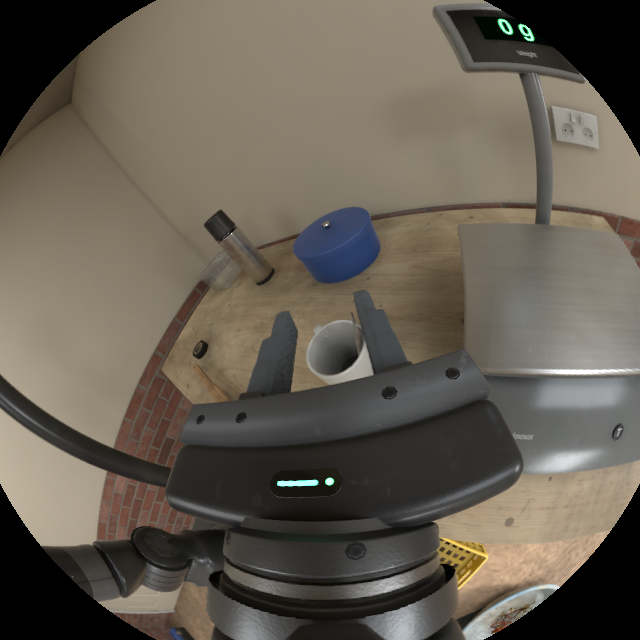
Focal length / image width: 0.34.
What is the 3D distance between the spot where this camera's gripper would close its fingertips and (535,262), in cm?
25.9

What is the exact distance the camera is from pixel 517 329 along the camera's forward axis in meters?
0.14

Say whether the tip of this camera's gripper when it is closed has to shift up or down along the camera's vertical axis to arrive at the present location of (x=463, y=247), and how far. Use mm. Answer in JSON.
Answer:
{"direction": "up", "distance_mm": 90}

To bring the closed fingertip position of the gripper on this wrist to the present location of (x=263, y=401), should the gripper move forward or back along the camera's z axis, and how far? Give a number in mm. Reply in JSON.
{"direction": "back", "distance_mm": 83}

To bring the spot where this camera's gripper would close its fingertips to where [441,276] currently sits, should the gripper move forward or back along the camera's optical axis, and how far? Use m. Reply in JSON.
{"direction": "forward", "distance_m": 0.194}

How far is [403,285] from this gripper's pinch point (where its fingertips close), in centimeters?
28.1

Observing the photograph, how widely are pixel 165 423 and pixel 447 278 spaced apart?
4.909 feet

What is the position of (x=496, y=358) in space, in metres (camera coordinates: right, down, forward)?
(0.155, 0.034, 0.144)

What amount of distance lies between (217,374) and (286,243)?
523mm

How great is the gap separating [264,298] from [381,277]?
338 mm

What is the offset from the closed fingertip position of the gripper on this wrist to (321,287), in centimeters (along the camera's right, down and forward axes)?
(0.1, -7.0, 34.6)

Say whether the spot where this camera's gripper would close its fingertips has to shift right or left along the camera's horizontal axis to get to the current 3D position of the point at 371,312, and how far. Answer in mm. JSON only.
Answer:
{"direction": "right", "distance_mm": 25}

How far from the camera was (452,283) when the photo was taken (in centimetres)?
32.8

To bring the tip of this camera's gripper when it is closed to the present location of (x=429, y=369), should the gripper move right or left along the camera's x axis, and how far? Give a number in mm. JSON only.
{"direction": "right", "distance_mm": 31}

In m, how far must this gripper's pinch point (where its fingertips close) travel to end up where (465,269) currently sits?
0.19

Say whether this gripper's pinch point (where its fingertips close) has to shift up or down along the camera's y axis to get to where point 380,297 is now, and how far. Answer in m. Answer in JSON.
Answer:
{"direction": "up", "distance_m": 0.037}

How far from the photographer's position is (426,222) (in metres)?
0.46

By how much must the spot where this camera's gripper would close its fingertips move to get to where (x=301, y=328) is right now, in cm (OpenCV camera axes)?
(-4.2, 2.3, 29.7)

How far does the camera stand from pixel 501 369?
0.14 m

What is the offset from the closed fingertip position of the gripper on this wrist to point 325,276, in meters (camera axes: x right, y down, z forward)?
(0.009, -0.091, 0.320)
